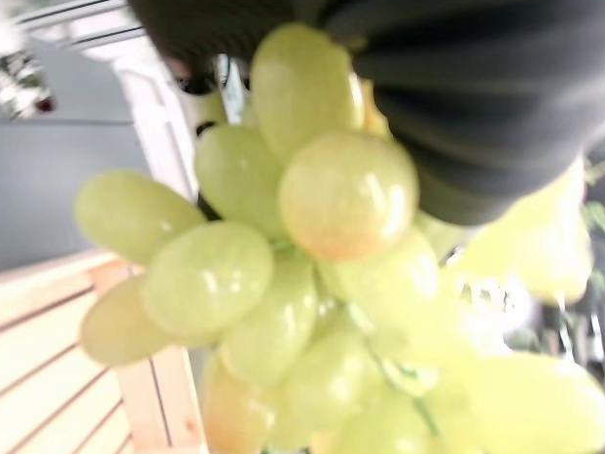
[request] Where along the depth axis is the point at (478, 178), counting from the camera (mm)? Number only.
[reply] 59
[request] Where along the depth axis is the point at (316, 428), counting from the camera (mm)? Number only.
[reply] 78
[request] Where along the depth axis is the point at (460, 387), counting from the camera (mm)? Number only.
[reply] 74
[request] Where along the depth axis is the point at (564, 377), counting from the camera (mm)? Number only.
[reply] 69
